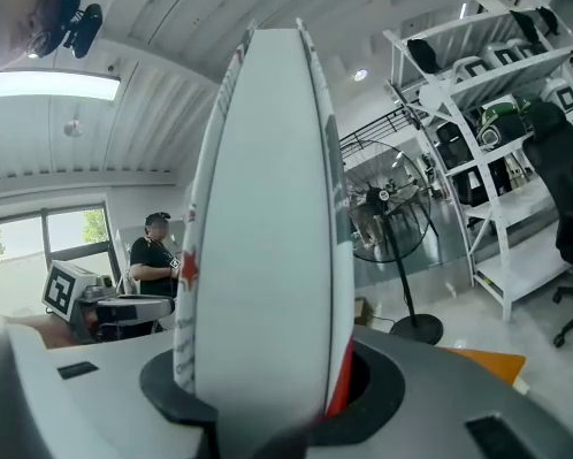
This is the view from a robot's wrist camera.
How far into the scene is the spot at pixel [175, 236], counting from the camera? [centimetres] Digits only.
208.9
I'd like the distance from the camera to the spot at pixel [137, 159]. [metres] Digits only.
1.883
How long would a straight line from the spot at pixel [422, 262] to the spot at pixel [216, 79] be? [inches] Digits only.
107.1
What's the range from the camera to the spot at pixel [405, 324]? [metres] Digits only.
1.118
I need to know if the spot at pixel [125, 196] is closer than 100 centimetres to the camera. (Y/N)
N
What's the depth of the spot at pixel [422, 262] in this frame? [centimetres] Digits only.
145.3
